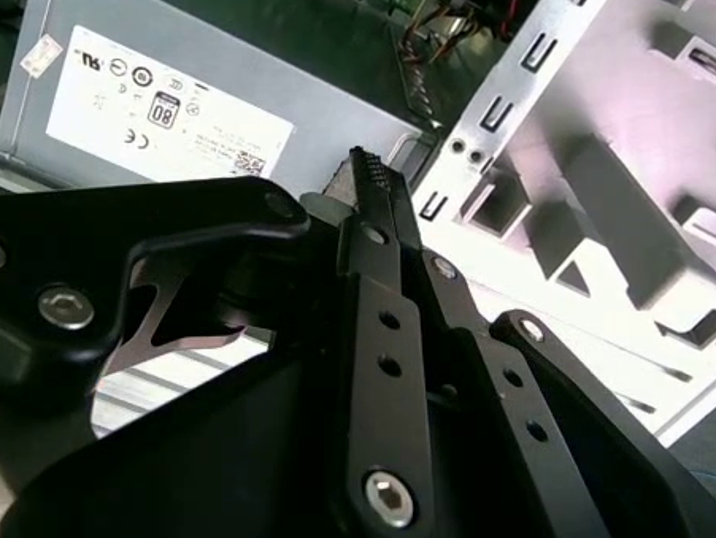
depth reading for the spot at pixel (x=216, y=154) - 21.7 centimeters
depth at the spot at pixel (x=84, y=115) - 20.7 centimeters
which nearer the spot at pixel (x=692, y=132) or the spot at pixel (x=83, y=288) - the spot at pixel (x=83, y=288)
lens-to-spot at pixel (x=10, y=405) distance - 7.0 centimeters
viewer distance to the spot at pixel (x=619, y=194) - 33.2 centimeters
